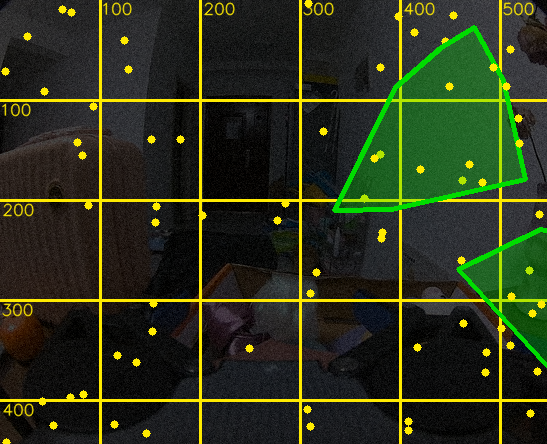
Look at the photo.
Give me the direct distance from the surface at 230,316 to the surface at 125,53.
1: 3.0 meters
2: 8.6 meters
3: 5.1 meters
1
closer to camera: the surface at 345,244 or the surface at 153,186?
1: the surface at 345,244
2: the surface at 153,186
1
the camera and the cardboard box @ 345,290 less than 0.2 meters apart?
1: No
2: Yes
1
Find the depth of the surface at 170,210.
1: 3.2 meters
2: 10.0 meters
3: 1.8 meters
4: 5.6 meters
1
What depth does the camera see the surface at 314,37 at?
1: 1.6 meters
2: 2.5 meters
2
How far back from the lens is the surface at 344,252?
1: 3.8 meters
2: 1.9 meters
2
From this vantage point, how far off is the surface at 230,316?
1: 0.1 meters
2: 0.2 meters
2
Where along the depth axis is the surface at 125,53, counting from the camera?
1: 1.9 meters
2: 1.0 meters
1
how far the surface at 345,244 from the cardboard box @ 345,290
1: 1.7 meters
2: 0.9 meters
1
